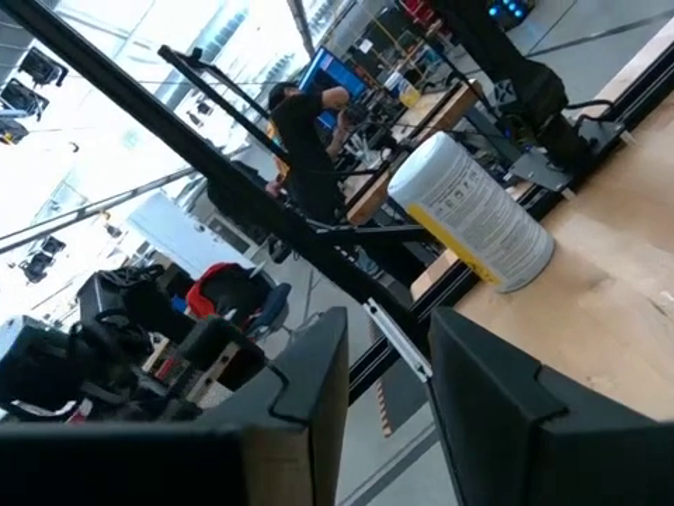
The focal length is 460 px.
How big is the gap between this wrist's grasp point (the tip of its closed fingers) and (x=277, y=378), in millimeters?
46

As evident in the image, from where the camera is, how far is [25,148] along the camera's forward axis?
388.9cm

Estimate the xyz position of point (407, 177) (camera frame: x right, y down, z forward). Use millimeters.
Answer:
(89, -94, 565)

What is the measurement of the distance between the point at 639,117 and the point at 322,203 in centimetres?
173.1

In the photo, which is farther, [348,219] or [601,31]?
[601,31]

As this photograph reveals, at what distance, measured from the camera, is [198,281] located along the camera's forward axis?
4.039 meters

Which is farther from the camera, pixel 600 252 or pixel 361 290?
pixel 361 290

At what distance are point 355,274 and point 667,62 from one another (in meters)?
0.551

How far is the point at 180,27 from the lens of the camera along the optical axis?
469.8 centimetres

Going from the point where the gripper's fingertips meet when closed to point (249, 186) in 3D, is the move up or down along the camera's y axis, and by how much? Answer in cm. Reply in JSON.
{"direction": "up", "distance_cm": 11.5}

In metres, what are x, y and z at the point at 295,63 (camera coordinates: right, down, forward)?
(-0.481, -2.205, 5.306)

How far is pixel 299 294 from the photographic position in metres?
4.156

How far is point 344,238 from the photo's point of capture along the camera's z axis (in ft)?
2.260

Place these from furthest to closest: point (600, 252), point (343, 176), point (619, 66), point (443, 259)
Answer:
point (619, 66) > point (343, 176) > point (443, 259) > point (600, 252)

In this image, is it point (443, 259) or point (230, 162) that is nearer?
point (230, 162)

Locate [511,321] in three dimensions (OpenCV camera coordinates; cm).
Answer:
(22.0, 8.6, 56.6)

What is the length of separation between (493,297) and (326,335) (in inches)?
23.45

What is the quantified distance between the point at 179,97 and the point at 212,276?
2.066m

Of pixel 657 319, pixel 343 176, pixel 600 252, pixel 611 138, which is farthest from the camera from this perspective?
pixel 343 176

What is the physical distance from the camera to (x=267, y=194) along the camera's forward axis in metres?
0.672

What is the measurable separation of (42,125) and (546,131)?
14.311 ft

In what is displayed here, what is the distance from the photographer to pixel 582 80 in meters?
3.086

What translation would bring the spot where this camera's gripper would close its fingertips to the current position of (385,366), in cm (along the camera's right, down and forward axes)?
(6.7, 17.0, 64.5)

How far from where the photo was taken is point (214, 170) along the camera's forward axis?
657 millimetres

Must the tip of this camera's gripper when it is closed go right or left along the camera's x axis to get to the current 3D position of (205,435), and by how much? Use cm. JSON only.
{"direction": "left", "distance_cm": 2.4}

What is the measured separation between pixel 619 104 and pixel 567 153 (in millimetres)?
121

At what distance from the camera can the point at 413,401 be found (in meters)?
2.263
